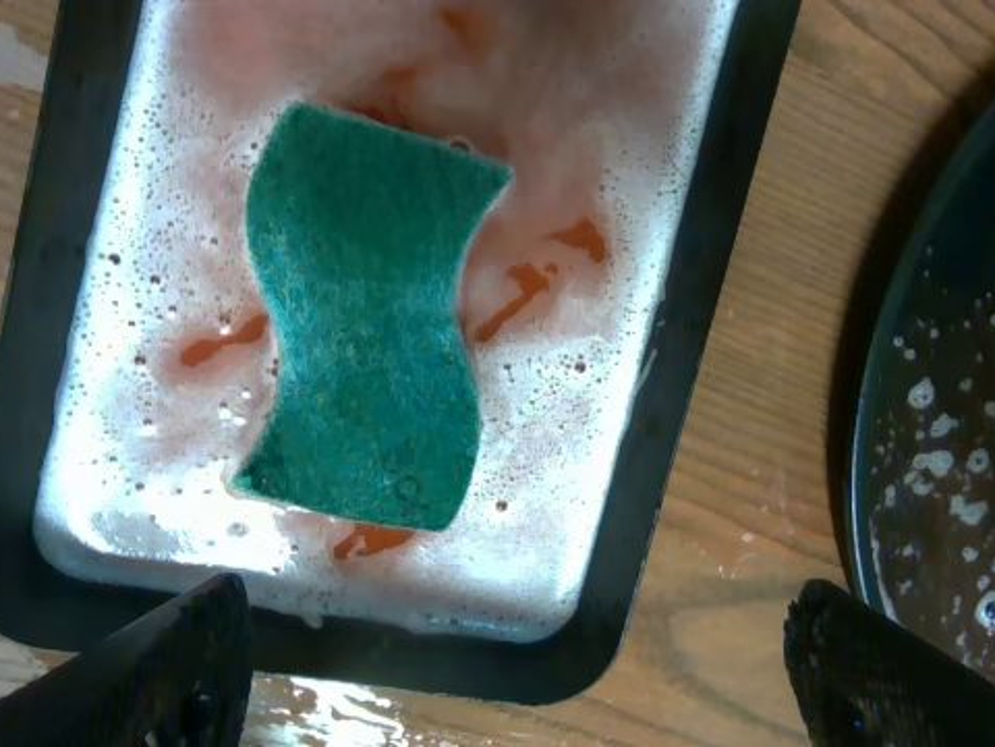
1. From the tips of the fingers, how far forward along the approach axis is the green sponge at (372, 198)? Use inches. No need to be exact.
5 inches or so.
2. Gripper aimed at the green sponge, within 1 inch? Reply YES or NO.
NO
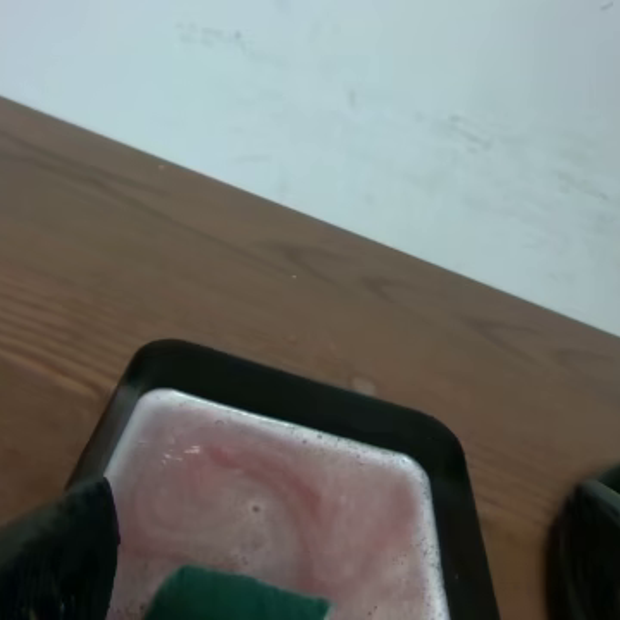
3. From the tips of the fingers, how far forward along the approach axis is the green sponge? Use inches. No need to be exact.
3 inches or so.
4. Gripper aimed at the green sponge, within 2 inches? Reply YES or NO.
NO
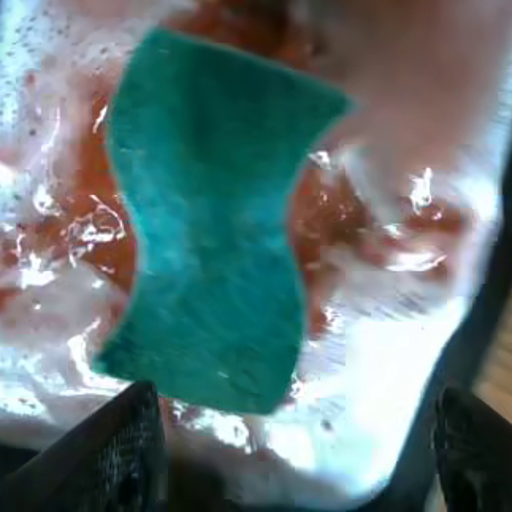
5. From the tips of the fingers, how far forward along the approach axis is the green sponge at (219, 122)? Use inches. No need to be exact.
3 inches or so.
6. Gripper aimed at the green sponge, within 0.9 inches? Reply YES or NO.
NO
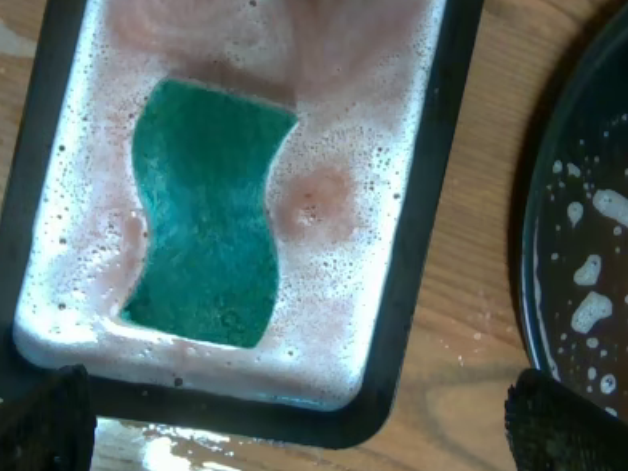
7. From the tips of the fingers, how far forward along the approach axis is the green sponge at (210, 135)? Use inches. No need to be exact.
7 inches or so.
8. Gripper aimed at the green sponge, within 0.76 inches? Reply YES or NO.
NO
